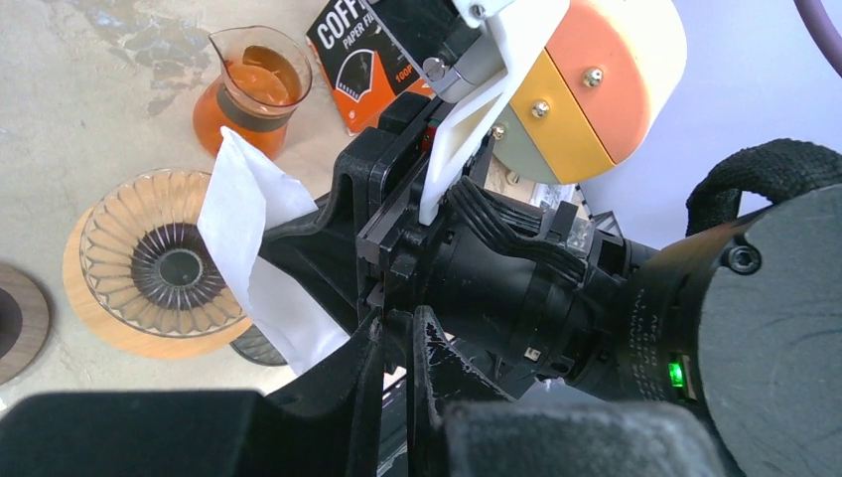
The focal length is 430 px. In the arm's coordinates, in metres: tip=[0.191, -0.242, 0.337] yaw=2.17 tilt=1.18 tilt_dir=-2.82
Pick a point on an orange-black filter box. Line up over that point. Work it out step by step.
Orange-black filter box: at (369, 74)
Going straight down, the gripper lands at: (405, 314)
Offset right in the image ≈ 0.093 m (measured parallel to the ground, though from here the point appears left of the landing spot)
Offset up in the image ≈ 0.287 m
Image right, in the arm's axes = (cos(yaw), sin(yaw)) = (cos(2.17), sin(2.17)) = (-0.564, 0.826)
Image up, in the arm's axes = (-sin(yaw), cos(yaw)) = (-0.826, -0.564)
Move = offset right × image right + offset up × image up = 0.093 × (-0.564, 0.826) + 0.287 × (-0.826, -0.564) = (-0.290, -0.085) m
Goal = tip + move = (0.191, -0.242) + (-0.290, -0.085) = (-0.099, -0.327) m
Length of the move = √((-0.290)² + (-0.085)²) = 0.302 m
Already lined up (within 0.02 m)? 0.302 ≥ 0.02, so no
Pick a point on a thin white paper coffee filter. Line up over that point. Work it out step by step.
Thin white paper coffee filter: at (255, 199)
Going straight down, the gripper lands at: (405, 314)
Offset right in the image ≈ -0.044 m
Offset up in the image ≈ 0.049 m
Image right, in the arm's axes = (cos(yaw), sin(yaw)) = (cos(2.17), sin(2.17)) = (-0.564, 0.826)
Image up, in the arm's axes = (-sin(yaw), cos(yaw)) = (-0.826, -0.564)
Move = offset right × image right + offset up × image up = -0.044 × (-0.564, 0.826) + 0.049 × (-0.826, -0.564) = (-0.016, -0.064) m
Goal = tip + move = (0.191, -0.242) + (-0.016, -0.064) = (0.175, -0.306) m
Length of the move = √((-0.016)² + (-0.064)²) = 0.066 m
Already lined up (within 0.02 m)? 0.066 ≥ 0.02, so no
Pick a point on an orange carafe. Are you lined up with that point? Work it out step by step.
Orange carafe: at (249, 101)
Going straight down, the gripper lands at: (405, 314)
Offset right in the image ≈ -0.030 m
Offset up in the image ≈ 0.184 m
Image right, in the arm's axes = (cos(yaw), sin(yaw)) = (cos(2.17), sin(2.17)) = (-0.564, 0.826)
Image up, in the arm's axes = (-sin(yaw), cos(yaw)) = (-0.826, -0.564)
Move = offset right × image right + offset up × image up = -0.030 × (-0.564, 0.826) + 0.184 × (-0.826, -0.564) = (-0.135, -0.129) m
Goal = tip + move = (0.191, -0.242) + (-0.135, -0.129) = (0.056, -0.371) m
Length of the move = √((-0.135)² + (-0.129)²) = 0.187 m
Lined up (within 0.02 m)? 0.187 ≥ 0.02, so no
